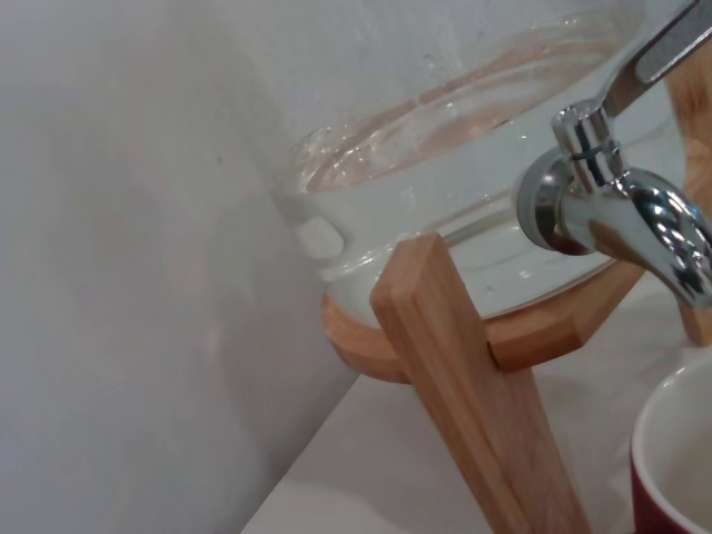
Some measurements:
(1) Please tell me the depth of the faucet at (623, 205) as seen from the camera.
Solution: Approx. 17.4 cm
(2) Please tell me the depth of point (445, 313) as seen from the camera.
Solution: Approx. 19.3 cm
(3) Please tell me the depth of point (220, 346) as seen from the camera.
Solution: Approx. 36.4 cm
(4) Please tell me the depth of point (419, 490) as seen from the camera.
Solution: Approx. 31.9 cm
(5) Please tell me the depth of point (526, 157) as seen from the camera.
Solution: Approx. 20.2 cm
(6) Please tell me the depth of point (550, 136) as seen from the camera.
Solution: Approx. 20.0 cm
